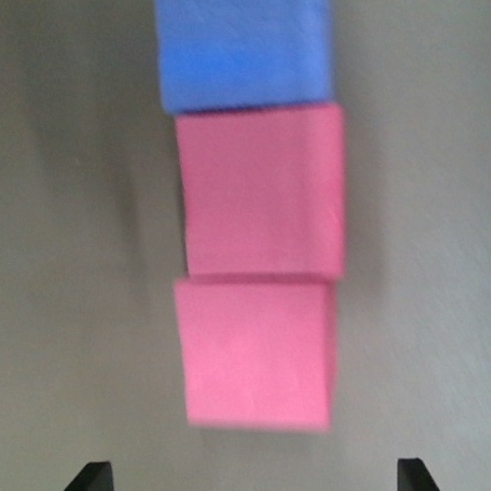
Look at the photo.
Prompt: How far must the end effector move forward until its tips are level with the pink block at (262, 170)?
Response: 1.2 centimeters

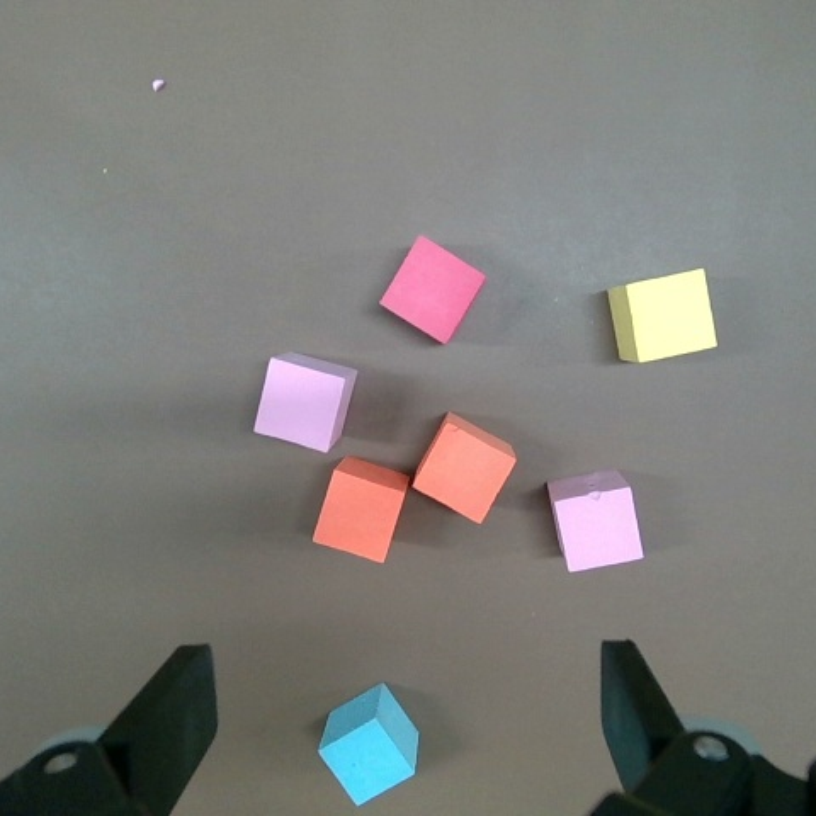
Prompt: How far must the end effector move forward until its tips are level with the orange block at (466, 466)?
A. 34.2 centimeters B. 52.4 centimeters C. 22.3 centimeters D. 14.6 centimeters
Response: A

